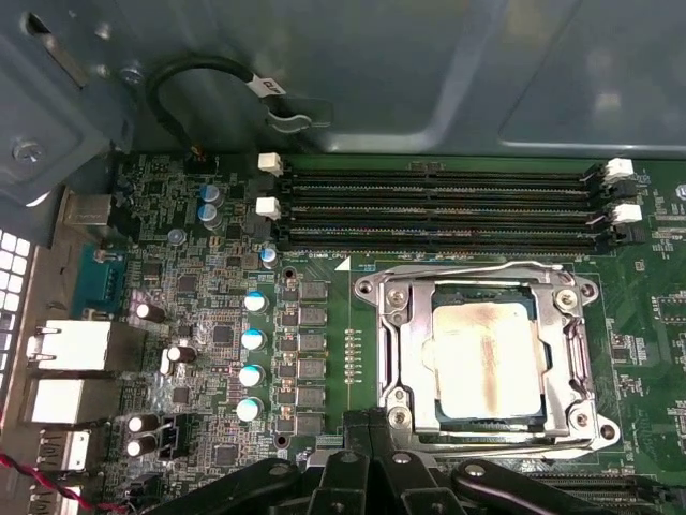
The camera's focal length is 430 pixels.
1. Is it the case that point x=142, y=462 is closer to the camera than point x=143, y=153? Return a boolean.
True
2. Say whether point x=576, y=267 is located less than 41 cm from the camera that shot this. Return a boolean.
True
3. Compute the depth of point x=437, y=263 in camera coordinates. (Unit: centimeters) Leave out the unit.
18.1
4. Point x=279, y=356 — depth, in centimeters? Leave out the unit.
17.1
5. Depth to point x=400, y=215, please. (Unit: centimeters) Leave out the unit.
18.5
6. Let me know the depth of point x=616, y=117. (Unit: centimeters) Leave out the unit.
16.9
